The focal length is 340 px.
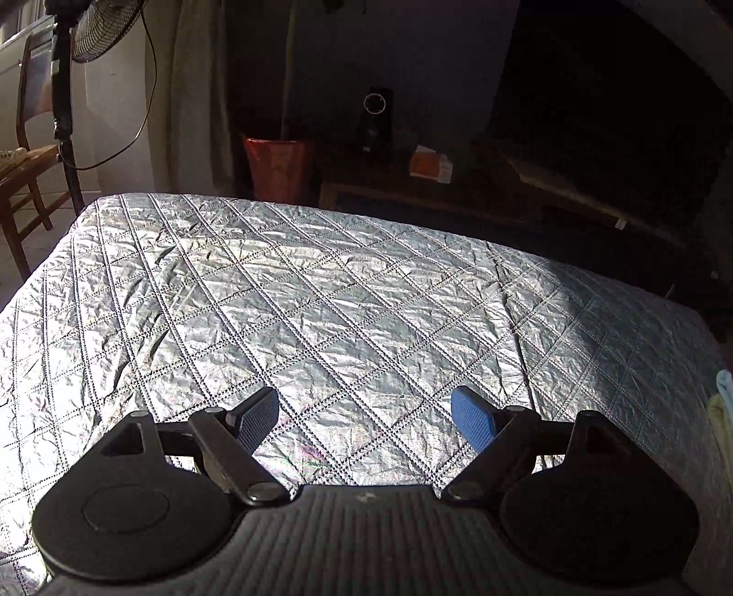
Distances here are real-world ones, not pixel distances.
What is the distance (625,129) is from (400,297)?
1.06m

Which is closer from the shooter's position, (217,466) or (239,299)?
(217,466)

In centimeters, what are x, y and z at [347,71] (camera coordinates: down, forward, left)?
(-70.3, 82.2, 5.0)

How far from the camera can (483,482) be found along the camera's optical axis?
62mm

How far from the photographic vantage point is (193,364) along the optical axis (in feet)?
0.90

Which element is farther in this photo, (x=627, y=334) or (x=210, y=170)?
(x=210, y=170)

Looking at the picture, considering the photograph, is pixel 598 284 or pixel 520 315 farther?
pixel 598 284

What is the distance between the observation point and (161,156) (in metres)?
0.84

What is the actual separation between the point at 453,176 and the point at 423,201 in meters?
0.20

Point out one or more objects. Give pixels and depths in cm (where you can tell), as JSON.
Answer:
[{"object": "dark speaker", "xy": [374, 119], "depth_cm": 91.9}, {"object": "fan", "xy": [87, 27]}, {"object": "red pot", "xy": [274, 167], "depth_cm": 84.0}, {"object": "wooden chair", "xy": [23, 155]}]

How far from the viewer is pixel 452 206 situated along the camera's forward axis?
887 mm

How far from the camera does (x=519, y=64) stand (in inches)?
27.77

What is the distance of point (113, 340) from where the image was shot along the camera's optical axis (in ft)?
0.88

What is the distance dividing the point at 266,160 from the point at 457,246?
614 millimetres

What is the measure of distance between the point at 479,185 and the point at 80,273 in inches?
40.90

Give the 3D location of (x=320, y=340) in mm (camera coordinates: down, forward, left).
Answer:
(27, 316, 41)

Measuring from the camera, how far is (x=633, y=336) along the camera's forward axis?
40.1cm

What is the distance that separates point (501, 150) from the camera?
892mm
